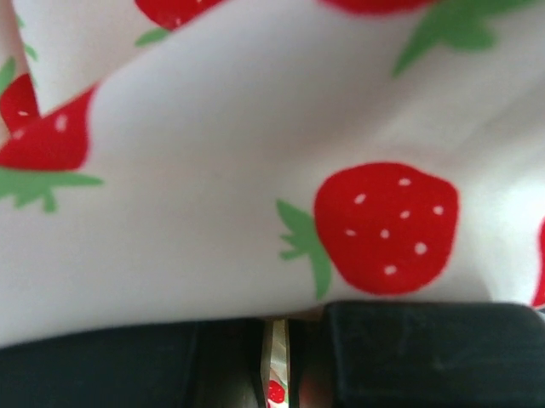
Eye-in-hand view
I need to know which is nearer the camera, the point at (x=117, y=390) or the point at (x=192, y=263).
point at (x=117, y=390)
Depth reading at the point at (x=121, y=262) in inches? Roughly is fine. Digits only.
2
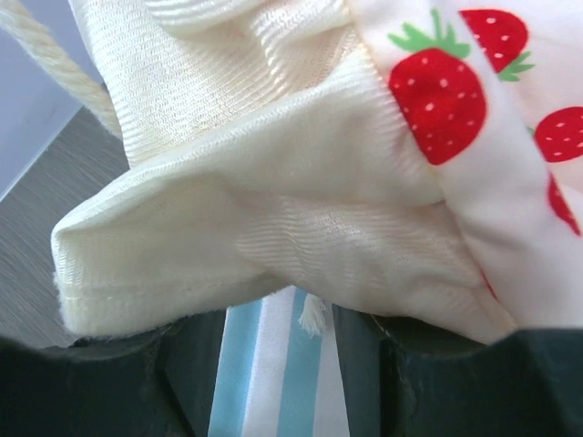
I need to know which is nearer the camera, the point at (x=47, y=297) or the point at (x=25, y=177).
point at (x=47, y=297)
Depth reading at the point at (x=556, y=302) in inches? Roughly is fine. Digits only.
3
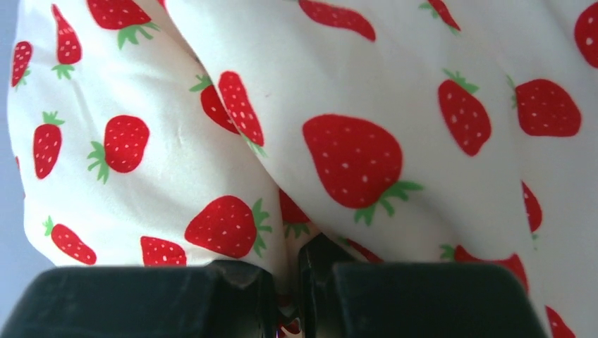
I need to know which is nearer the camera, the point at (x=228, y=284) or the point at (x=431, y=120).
point at (x=228, y=284)
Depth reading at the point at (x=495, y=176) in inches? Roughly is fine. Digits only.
4
